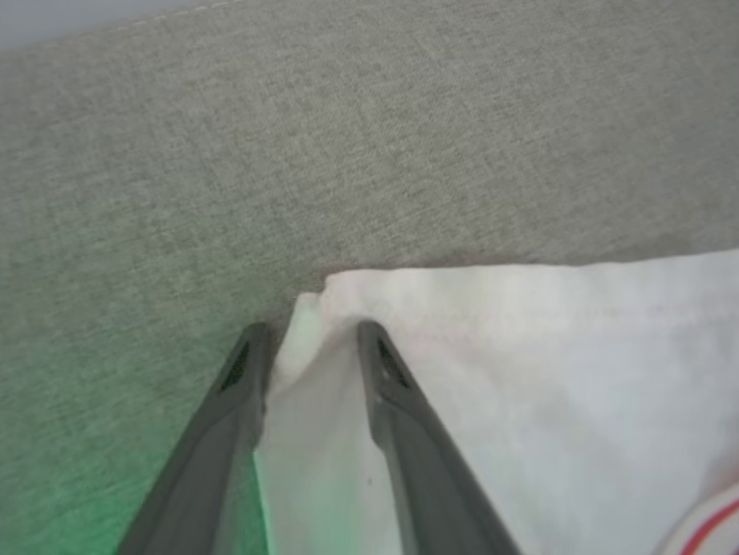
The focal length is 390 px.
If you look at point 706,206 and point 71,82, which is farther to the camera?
point 706,206

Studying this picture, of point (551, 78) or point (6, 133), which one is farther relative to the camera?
point (551, 78)

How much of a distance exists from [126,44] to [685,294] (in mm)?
193

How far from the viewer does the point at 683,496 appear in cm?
11.3

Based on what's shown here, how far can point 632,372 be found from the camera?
12.2cm

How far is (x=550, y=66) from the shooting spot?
0.15m

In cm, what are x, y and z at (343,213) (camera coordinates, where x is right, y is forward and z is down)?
(-0.8, 12.4, -2.1)

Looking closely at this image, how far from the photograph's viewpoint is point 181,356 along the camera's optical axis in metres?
0.11

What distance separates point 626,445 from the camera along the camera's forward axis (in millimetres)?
116

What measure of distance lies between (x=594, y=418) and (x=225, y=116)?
0.463 feet

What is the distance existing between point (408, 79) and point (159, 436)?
0.14 m

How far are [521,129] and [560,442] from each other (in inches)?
4.02

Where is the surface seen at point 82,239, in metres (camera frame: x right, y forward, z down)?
(-0.082, 0.103, -0.011)

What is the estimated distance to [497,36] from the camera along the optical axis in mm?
148

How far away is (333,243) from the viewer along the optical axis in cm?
12.2

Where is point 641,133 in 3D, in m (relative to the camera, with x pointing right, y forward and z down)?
(0.101, 0.153, -0.054)

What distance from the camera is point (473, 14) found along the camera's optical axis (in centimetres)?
14.6

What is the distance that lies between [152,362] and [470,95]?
136 millimetres

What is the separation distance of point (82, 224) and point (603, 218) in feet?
0.55

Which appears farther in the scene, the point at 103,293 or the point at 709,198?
the point at 709,198

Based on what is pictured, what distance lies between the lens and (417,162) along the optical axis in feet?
0.44
